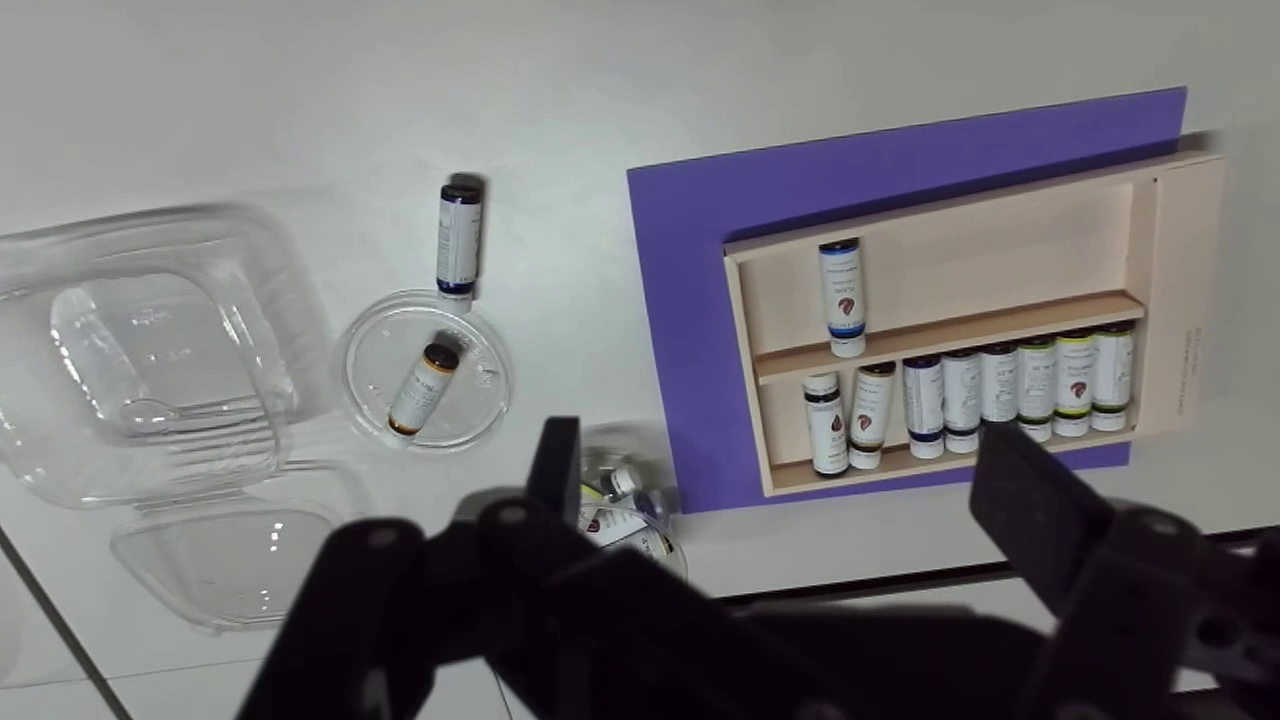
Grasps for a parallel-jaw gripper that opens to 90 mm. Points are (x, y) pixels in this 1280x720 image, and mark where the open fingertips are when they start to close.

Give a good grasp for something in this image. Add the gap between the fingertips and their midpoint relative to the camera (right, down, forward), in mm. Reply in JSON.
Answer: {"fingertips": [[394, 368], [455, 401]], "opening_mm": 47, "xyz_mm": [-150, 15, 504]}

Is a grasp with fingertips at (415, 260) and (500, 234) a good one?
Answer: Yes

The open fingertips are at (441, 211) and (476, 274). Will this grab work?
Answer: No

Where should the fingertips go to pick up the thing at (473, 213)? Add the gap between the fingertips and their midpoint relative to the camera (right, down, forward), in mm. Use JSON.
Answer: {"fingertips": [[423, 236], [494, 250]], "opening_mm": 45, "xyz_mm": [-117, -76, 463]}

